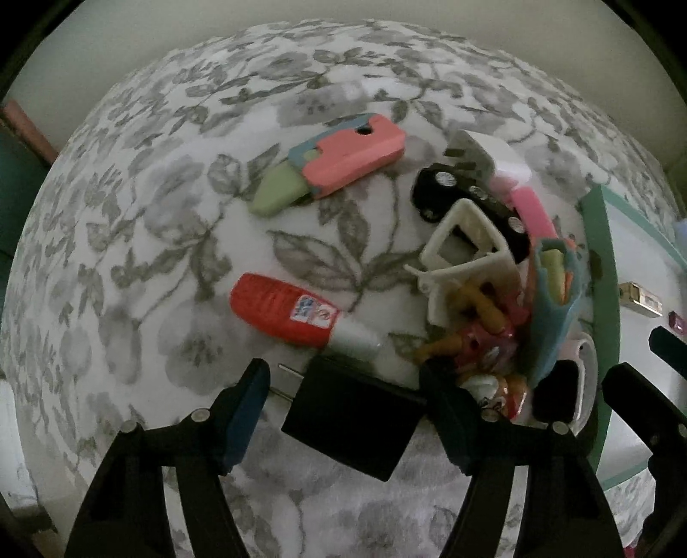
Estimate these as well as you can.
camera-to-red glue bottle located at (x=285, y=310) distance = 4.6 in
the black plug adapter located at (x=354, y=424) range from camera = 3.7 in
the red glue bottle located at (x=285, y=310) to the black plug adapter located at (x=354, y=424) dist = 2.3 in
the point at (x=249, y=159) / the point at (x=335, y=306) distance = 4.8 in
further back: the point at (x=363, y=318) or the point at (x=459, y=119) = the point at (x=459, y=119)
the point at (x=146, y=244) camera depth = 6.0 in
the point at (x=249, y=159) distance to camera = 6.4 in
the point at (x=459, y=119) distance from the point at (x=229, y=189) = 7.1 in
